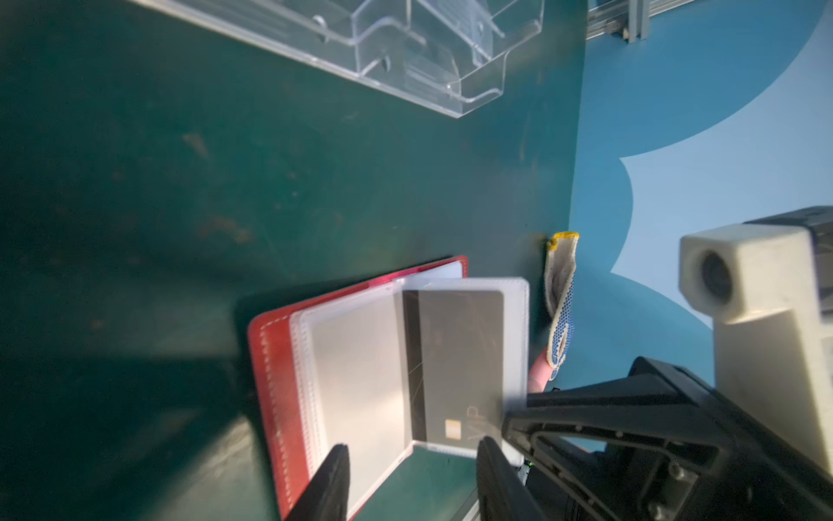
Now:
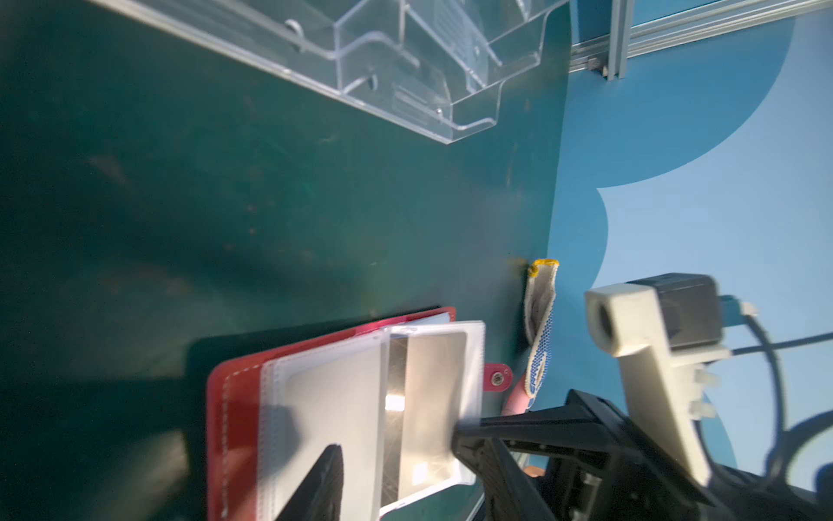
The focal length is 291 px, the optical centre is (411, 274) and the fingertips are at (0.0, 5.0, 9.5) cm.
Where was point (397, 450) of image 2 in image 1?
[421, 396]
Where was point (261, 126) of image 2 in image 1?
[298, 107]
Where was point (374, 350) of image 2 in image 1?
[387, 301]
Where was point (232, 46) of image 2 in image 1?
[273, 41]
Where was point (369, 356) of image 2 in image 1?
[384, 307]
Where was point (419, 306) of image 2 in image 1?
[432, 258]
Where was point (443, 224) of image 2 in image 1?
[457, 194]
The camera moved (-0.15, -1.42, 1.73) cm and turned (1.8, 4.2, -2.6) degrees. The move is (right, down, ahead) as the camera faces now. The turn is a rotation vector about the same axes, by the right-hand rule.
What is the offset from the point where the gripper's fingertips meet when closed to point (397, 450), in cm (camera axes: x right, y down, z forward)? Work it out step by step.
Match in image 1: (421, 396)
Lens distortion: small
With the camera's turn undone = (421, 396) rotated by (-1.8, -4.2, 2.6) degrees = (394, 407)
Parallax in y = 407 − 450 = -43 px
Pixels from centre = 407 − 274 = 133 px
Depth = (focal length × move down − pixels from centre × move ahead) ÷ parallax = (291 × (-1.42) − 133 × 1.73) ÷ (-43) = (-413.22 − 230.09) ÷ (-43) = -643.31 ÷ (-43) = 15.0 cm
Right of the camera ≈ -0.7 cm
Down from the camera ≈ 8.4 cm
From the fingertips = (right, down, depth) − fingertips = (-0.7, 8.4, 15.0) − (0.0, 5.0, 9.5) = (-0.7, 3.4, 5.5) cm
Between the fingers? no
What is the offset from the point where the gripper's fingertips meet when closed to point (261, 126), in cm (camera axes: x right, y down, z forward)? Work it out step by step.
Match in image 1: (298, 107)
Lens distortion: small
With the camera's turn undone = (298, 107) rotated by (-1.8, -4.2, 2.6) degrees = (283, 109)
Parallax in x = 283 − 261 = 22 px
Pixels from centre = 283 − 411 = -128 px
Depth = (focal length × move right − pixels from centre × move ahead) ÷ parallax = (291 × (-0.15) − (-128) × 1.73) ÷ 22 = (-43.65 − (-221.44)) ÷ 22 = 177.79 ÷ 22 = 8.1 cm
Right of the camera ≈ -4.2 cm
Down from the camera ≈ -3.9 cm
From the fingertips = (right, down, depth) − fingertips = (-4.2, -3.9, 8.1) − (0.0, 5.0, 9.5) = (-4.2, -8.9, -1.4) cm
Between the fingers? no
